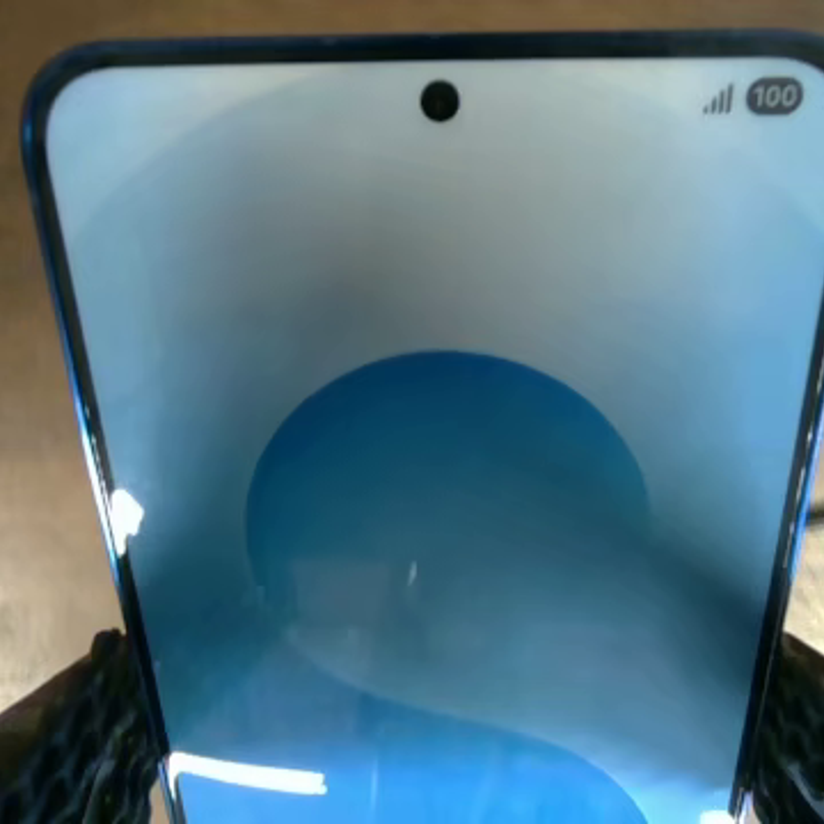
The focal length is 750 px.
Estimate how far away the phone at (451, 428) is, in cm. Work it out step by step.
Real size ≈ 7.8 cm
Edge pixels: (83, 428), (818, 428)
Apparent size = 818 - 83 = 735 px
Distance from the camera = focal length * real size / apparent size = 750 * 7.8 / 735 = 8.0 cm
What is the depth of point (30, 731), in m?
0.070
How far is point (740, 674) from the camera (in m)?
0.089
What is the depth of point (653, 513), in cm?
8.2
